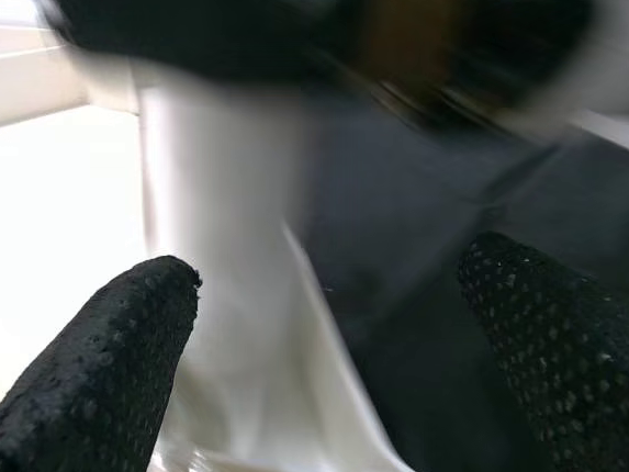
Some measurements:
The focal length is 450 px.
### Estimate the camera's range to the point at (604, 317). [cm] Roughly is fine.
About 7 centimetres.

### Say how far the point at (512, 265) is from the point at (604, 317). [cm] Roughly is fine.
~2 centimetres

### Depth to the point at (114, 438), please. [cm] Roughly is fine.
I'd estimate 6 centimetres.

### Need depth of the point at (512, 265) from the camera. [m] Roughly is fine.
It's roughly 0.09 metres from the lens.

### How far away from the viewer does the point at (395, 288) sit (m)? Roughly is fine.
Around 0.24 metres.

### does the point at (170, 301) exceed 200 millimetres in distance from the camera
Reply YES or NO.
NO.

